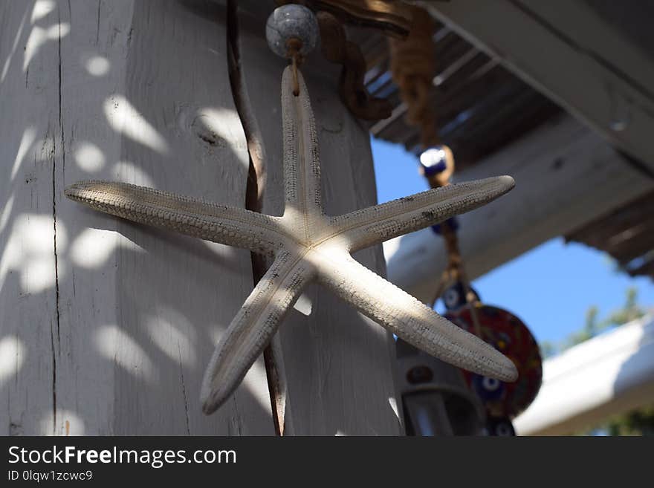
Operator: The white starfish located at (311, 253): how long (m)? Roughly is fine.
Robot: 0.17 meters
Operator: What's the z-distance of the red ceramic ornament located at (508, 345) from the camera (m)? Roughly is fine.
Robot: 0.78 meters
